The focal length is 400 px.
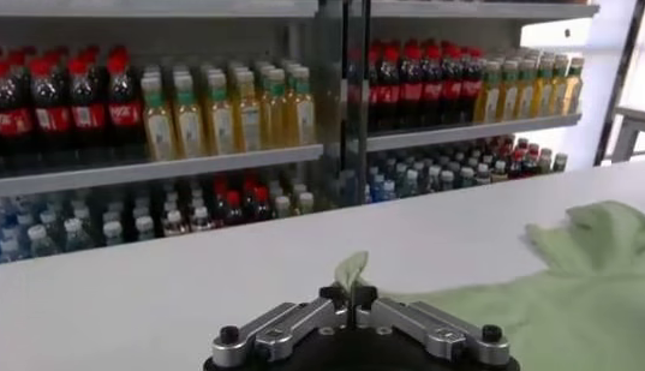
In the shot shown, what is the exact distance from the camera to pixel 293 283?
39.3cm

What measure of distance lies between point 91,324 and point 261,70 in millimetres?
811

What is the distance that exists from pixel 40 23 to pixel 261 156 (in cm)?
67.4

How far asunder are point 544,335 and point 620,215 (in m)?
0.24

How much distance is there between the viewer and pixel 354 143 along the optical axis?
3.288 feet

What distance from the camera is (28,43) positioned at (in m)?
1.04

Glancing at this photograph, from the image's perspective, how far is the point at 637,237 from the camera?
1.487 feet

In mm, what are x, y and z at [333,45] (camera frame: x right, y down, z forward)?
(26, -332, 946)

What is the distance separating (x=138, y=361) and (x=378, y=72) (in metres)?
0.97

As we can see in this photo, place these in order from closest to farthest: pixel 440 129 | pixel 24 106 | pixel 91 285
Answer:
pixel 91 285 → pixel 24 106 → pixel 440 129

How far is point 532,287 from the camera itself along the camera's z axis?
38.5cm

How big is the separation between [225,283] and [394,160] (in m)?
1.02

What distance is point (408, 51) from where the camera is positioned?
114.1 centimetres

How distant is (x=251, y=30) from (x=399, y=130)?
21.51 inches

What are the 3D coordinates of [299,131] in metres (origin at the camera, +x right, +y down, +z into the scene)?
(-0.060, -0.143, 1.059)

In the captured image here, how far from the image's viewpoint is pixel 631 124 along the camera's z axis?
4.063 ft

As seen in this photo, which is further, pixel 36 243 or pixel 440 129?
pixel 440 129

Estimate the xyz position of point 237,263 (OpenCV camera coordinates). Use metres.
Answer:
(-0.092, 0.084, 0.425)

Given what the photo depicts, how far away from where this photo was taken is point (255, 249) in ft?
1.48

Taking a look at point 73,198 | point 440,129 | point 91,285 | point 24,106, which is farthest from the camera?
point 440,129

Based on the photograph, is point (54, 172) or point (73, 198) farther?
point (73, 198)

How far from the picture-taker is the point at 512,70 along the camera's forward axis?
1249 mm
